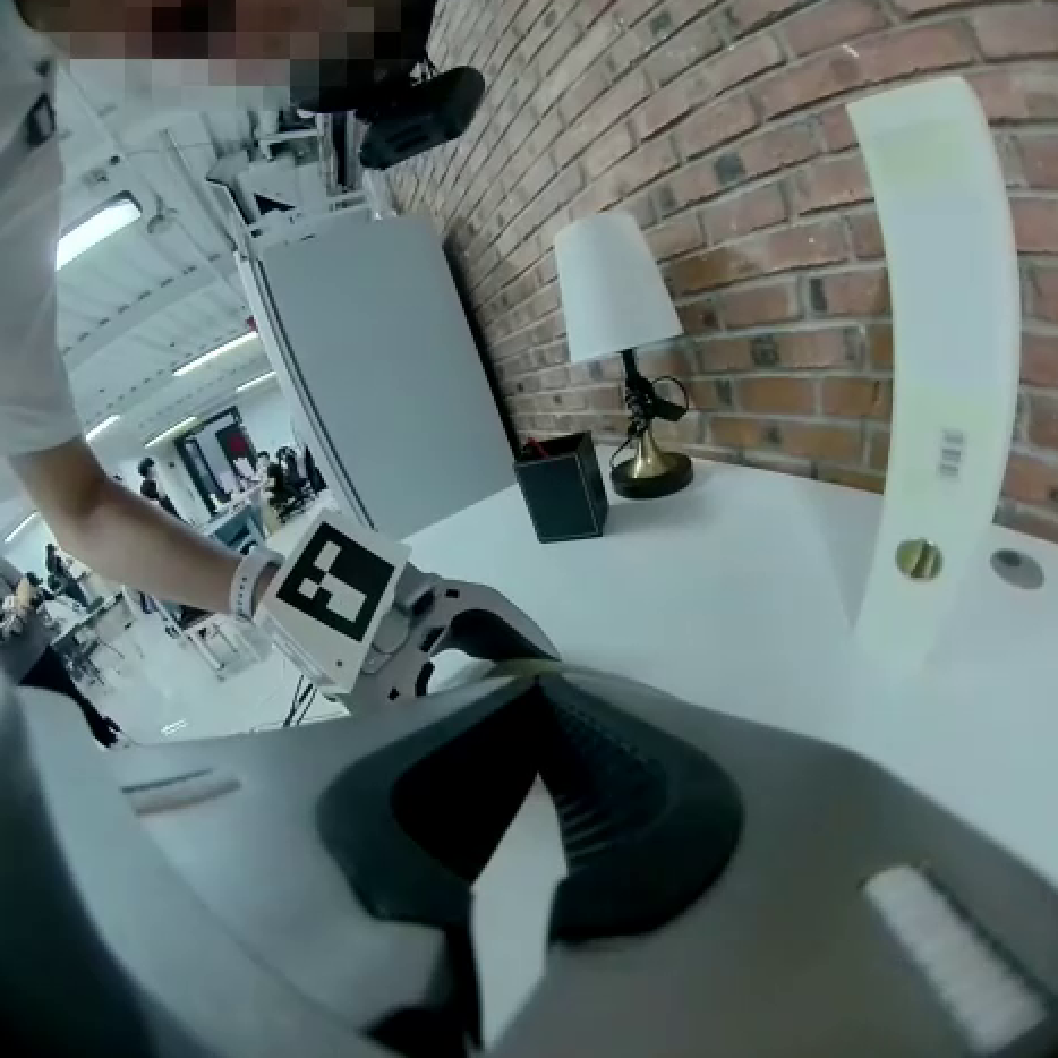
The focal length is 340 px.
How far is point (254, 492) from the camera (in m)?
4.037
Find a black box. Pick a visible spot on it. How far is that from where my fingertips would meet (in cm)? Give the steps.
Where the fingertips would meet: at (522, 666), depth ≈ 10.7 cm
Black box: at (562, 483), depth ≈ 41.2 cm
Forward = object depth − fingertip depth = 41.2 − 10.7 = 30.5 cm
Right of the fingertips ≈ 3.0 cm
Down from the fingertips ≈ -8.0 cm
Total distance = √(forward² + right² + down²) = √(30.5² + 3.0² + (-8.0)²) = 31.7 cm
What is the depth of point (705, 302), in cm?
41.6
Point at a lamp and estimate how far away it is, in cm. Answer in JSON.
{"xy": [612, 288], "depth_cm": 37.0}
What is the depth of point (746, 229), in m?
0.313
